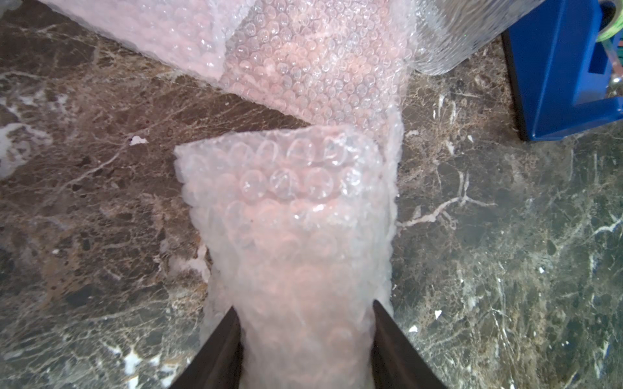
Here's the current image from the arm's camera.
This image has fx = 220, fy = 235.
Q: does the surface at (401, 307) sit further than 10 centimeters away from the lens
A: Yes
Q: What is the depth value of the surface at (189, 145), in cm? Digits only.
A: 14.2
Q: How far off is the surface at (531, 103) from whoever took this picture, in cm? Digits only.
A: 23.1
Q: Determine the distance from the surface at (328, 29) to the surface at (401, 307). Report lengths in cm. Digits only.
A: 22.1
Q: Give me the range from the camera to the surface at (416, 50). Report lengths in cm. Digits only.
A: 19.9
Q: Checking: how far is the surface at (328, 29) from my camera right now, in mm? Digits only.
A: 177
